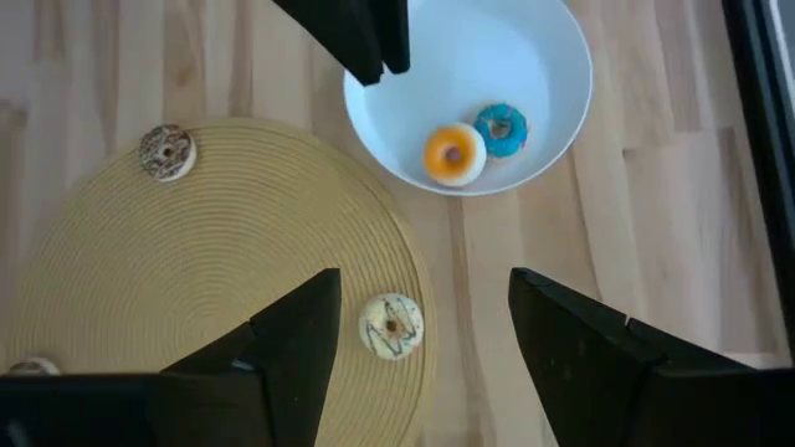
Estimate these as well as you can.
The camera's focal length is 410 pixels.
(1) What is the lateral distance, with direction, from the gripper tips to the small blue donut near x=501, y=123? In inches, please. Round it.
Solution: Best guess: 3 inches right.
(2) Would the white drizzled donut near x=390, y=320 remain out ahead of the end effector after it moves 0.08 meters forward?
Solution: yes
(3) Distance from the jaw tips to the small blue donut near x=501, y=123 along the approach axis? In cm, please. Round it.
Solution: About 23 centimeters, forward only.
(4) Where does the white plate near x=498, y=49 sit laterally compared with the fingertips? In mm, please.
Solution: Looks like 77 millimeters right.
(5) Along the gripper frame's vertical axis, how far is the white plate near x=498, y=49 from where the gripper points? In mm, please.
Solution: It's 72 millimeters up in the gripper's frame.
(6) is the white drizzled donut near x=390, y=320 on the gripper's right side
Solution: no
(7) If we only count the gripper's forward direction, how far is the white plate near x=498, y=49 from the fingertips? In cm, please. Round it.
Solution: It's 28 centimeters.
